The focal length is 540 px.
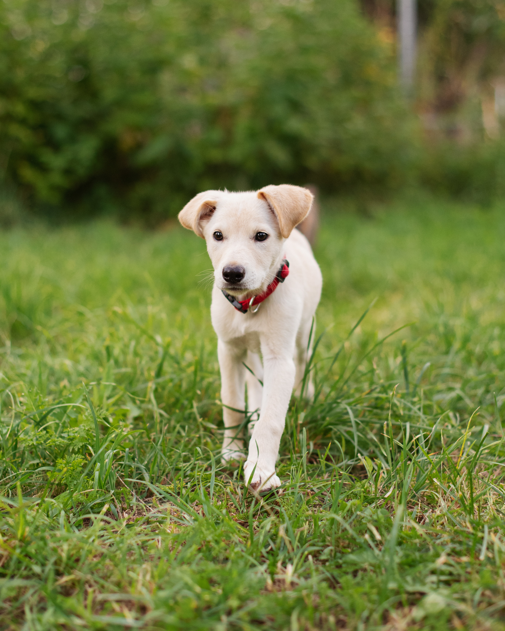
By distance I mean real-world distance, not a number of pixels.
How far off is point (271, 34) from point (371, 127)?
261 cm

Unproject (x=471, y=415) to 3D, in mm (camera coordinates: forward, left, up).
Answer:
(2479, -1008, -459)

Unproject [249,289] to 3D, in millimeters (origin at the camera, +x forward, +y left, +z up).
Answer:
(2156, 13, 102)

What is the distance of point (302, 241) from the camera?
126 inches

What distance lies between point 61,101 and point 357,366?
716 centimetres

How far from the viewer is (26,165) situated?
791 cm

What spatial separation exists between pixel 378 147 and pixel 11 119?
606 centimetres

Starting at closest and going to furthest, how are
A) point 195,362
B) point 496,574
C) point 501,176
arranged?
point 496,574
point 195,362
point 501,176

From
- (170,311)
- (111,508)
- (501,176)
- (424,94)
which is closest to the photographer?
(111,508)

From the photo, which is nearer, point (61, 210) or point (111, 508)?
point (111, 508)

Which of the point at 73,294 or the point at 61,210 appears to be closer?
the point at 73,294

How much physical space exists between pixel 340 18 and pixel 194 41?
2.82 meters

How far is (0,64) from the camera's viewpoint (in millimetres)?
7484

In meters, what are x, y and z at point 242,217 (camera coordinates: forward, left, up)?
(2.25, 0.04, 0.41)

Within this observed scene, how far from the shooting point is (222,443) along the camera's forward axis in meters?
2.65

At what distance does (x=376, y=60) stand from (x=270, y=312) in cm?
922

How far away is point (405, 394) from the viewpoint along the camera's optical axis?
2799mm

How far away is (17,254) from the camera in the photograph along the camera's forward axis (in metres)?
5.46

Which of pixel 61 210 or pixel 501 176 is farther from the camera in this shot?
pixel 501 176

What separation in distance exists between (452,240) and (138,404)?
5.92 metres

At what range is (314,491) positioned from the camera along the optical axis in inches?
88.4

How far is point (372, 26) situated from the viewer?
35.4 ft

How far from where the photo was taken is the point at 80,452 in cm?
233
